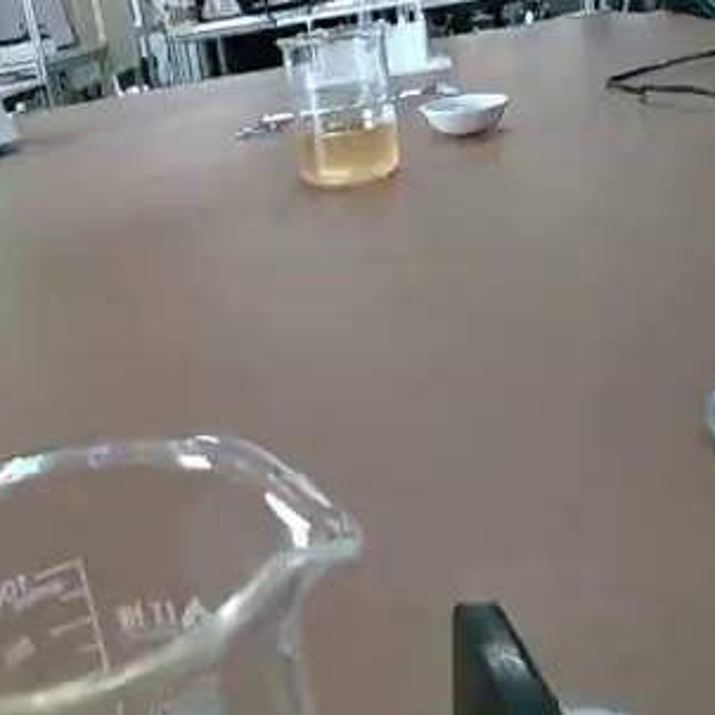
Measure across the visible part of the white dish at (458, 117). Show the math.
Physical size ≈ 5.9 cm
Edge pixels: (424, 116), (503, 116)
Size in the image = 503 − 424 = 79 px
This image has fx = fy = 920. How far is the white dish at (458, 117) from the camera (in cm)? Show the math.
Distance from the camera = focal length × physical size ÷ size in the image = 920 × 5.9 ÷ 79 = 68.7 cm
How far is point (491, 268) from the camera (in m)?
0.41
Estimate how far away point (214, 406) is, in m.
0.32
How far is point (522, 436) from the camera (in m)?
0.26
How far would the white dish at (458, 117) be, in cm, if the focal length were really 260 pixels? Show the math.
Distance from the camera = focal length × physical size ÷ size in the image = 260 × 5.9 ÷ 79 = 19.4 cm
